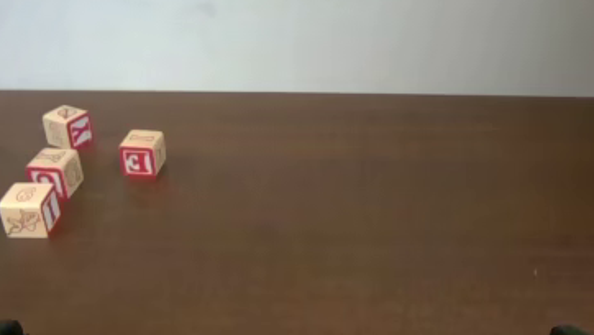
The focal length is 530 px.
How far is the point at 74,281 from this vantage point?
34.9 centimetres

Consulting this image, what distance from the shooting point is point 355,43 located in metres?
0.600

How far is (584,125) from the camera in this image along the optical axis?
0.572m

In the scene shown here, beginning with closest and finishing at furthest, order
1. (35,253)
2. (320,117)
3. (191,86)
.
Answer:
(35,253), (320,117), (191,86)

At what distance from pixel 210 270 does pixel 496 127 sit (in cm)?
35.3

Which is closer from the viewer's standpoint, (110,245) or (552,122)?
(110,245)

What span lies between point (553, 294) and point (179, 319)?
0.240 m

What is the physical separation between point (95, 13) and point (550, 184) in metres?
0.493

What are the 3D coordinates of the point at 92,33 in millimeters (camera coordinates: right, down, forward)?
(-231, -151, 591)

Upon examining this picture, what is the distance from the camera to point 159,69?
61.5 cm

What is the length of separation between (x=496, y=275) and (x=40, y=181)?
350 mm

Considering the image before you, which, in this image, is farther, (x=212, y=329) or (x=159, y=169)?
(x=159, y=169)

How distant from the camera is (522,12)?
1.906ft

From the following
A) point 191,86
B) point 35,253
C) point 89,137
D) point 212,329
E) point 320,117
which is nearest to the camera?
point 212,329

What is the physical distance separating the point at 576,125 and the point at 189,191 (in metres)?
0.413

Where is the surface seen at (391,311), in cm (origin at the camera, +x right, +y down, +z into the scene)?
(5.8, 8.9, 33.5)

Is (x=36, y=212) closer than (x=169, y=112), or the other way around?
(x=36, y=212)

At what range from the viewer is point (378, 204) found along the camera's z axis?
435 millimetres

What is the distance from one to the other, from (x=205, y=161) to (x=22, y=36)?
0.290m

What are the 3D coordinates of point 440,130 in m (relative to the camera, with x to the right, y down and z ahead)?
(0.148, -0.038, 0.553)

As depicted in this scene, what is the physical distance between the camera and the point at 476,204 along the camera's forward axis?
1.439ft

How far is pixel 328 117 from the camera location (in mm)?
575

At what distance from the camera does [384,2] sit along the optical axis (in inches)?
22.62
